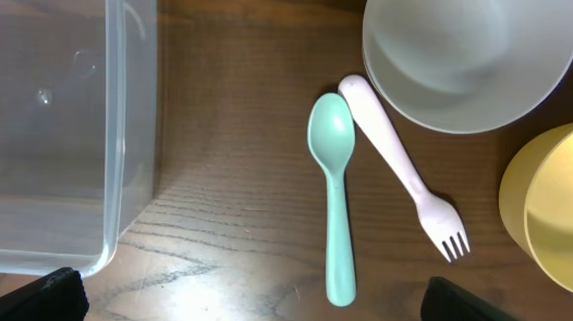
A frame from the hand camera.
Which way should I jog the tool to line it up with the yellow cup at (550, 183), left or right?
right
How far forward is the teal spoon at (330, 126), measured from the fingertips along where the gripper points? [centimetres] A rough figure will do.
17
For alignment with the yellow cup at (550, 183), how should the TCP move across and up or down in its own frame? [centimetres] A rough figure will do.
21 right, 4 down
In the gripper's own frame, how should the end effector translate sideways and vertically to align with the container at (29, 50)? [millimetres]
164 left, 46 up
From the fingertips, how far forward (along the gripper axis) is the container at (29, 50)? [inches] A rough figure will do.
8
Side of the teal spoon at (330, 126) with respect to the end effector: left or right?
right
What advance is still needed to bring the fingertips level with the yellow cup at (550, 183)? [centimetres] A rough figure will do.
15
